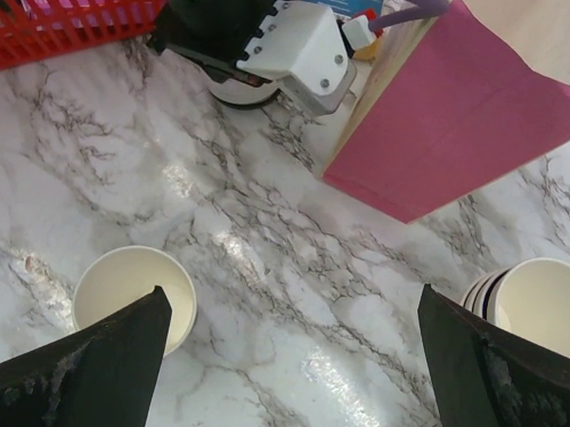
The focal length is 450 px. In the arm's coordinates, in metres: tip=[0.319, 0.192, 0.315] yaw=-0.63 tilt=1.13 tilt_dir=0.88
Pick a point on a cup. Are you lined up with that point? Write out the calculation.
Cup: at (127, 273)
Spot straight below the gripper: (267, 343)
Offset right in the picture ≈ -0.119 m
Offset up in the picture ≈ 0.052 m
Picture right, in the arm's axes = (cos(yaw), sin(yaw)) = (cos(-0.63), sin(-0.63)) = (0.808, -0.589)
Picture up, in the arm's axes = (-sin(yaw), cos(yaw)) = (0.589, 0.808)
Move = offset right × picture right + offset up × picture up = -0.119 × (0.808, -0.589) + 0.052 × (0.589, 0.808) = (-0.066, 0.112) m
Target = tip + move = (0.319, 0.192) + (-0.066, 0.112) = (0.253, 0.304) m
Distance to move = √((-0.066)² + 0.112²) = 0.130 m
Lined up (within 0.02 m)? 0.130 ≥ 0.02, so no
